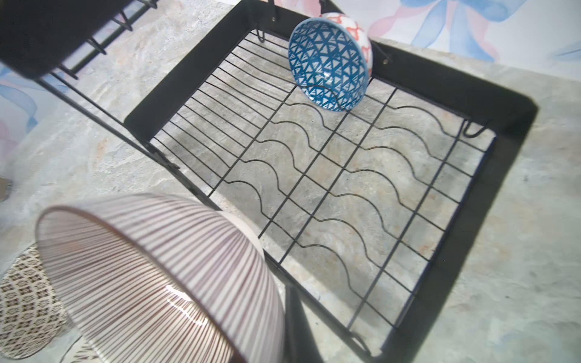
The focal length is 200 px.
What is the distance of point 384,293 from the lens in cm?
22.5

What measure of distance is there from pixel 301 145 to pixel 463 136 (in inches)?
7.79

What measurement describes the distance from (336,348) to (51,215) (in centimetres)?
26.0

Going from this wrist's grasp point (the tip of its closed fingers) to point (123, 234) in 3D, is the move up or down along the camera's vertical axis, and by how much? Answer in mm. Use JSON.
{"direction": "up", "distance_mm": 38}

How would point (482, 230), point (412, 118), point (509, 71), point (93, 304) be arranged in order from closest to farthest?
point (93, 304) < point (482, 230) < point (412, 118) < point (509, 71)

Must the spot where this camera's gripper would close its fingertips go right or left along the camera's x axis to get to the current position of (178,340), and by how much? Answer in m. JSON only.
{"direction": "left", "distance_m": 0.052}

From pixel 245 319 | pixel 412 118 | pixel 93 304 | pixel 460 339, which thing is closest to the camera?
pixel 245 319

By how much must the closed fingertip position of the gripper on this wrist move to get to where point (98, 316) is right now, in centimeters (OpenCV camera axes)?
(-8.5, 1.1, 0.5)

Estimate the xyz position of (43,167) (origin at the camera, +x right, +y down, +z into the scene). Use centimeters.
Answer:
(-44.2, -2.6, 38.9)

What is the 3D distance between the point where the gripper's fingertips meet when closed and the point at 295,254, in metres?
0.165

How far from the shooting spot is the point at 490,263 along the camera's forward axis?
22.0 centimetres

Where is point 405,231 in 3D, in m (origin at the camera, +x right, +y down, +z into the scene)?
(0.153, 0.055, 0.237)

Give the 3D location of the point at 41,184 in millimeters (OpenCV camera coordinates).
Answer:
(-431, 5, 375)

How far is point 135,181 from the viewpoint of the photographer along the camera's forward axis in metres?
0.338

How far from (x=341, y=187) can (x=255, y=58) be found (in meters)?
0.274

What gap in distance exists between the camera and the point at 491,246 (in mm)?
224

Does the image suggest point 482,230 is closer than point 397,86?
Yes

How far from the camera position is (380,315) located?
0.703 ft

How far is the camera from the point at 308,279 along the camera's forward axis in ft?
0.797

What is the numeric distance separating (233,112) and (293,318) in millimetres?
322

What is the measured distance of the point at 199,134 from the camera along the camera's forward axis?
34.0cm

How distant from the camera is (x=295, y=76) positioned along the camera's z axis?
303 millimetres

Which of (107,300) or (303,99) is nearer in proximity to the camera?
(107,300)

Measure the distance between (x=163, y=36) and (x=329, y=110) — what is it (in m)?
0.420

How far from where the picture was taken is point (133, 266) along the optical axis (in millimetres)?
107

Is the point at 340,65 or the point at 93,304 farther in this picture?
the point at 340,65

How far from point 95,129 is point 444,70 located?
0.570m
